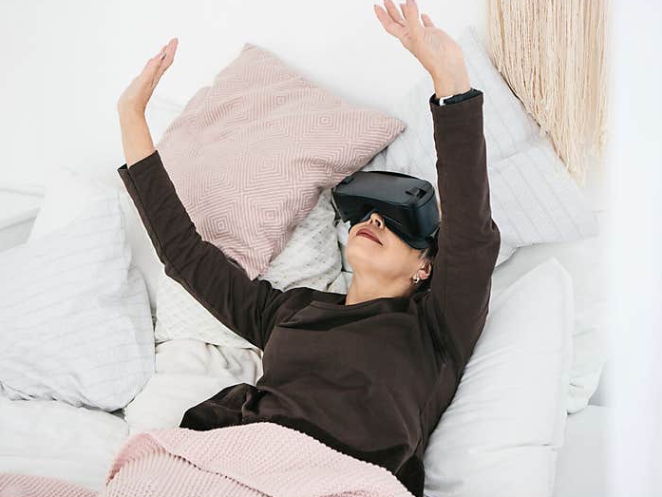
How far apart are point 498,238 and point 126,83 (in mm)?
1119

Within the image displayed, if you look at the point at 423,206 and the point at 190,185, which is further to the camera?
the point at 190,185

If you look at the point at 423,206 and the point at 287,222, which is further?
the point at 287,222

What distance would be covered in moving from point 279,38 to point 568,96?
0.64 meters

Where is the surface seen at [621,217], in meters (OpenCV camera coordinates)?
(0.18, -0.02, 0.52)

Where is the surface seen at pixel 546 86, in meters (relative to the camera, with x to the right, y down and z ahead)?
(0.33, -0.25, 1.29)

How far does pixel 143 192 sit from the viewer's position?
128cm

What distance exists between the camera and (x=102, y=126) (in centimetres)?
196

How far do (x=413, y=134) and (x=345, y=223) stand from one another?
0.20 meters

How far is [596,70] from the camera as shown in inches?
49.9

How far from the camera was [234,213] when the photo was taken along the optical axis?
55.4 inches

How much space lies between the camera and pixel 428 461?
3.66 ft

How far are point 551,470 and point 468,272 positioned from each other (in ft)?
0.89

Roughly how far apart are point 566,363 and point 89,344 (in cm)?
76

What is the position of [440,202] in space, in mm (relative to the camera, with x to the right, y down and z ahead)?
(144, -60, 1106)

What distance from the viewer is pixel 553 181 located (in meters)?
1.30

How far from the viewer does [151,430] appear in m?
1.01

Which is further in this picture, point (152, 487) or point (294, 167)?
point (294, 167)

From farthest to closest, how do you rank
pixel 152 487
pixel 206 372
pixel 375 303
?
pixel 206 372
pixel 375 303
pixel 152 487

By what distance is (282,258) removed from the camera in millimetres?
1439

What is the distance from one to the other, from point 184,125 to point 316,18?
0.32 metres

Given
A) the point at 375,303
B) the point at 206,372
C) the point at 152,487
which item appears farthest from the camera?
the point at 206,372

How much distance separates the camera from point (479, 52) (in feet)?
4.47
